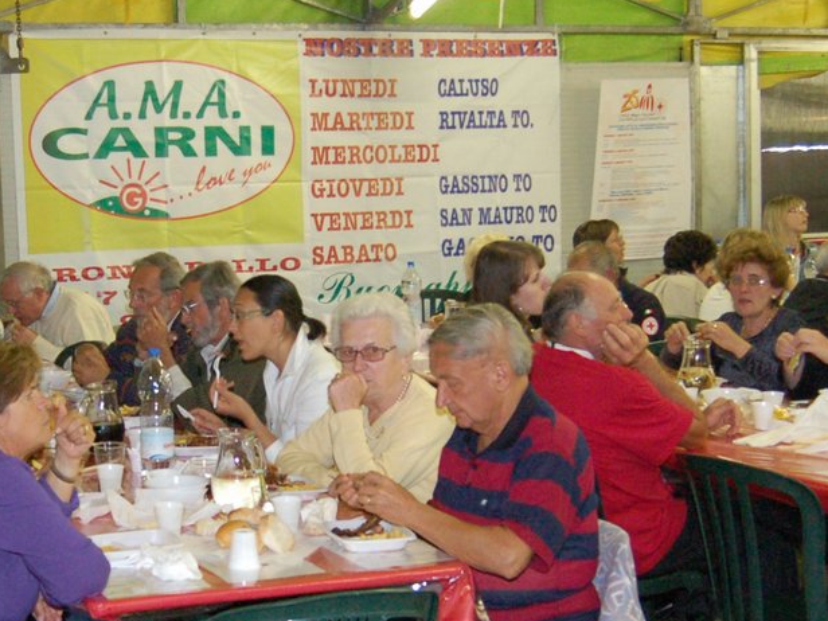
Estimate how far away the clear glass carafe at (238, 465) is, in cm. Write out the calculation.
Opposite edges: (238, 428), (232, 511)
Physical size ≈ 24.0 cm
Size in the image = √((238 - 232)² + (511 - 428)²) = 83 px
Focal length ≈ 1500 px
Distance from the camera = focal length · physical size / size in the image = 1500 · 24.0 / 83 = 433.7 cm
